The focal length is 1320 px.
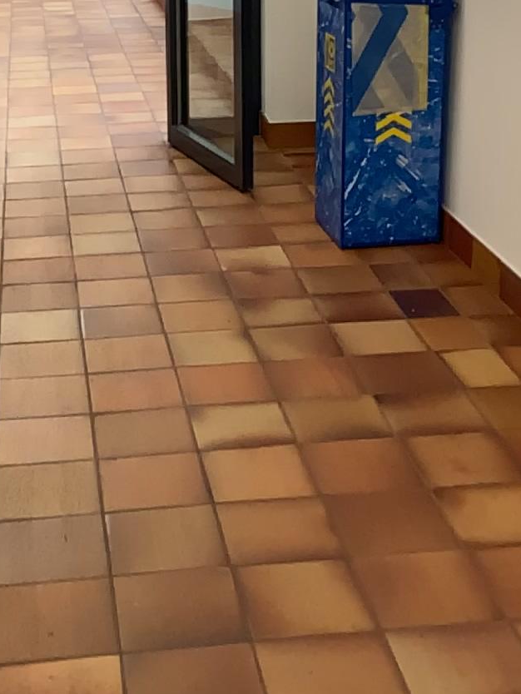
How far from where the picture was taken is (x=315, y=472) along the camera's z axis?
3168 mm

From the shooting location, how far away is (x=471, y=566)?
281cm

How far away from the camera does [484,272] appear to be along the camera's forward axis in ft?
14.4

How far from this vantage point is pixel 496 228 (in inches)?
170

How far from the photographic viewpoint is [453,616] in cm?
265

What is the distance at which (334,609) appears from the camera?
8.74ft

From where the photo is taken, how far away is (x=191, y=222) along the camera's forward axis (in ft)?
16.0

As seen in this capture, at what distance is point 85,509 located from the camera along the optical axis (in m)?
3.00

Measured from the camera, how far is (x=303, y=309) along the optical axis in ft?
13.6
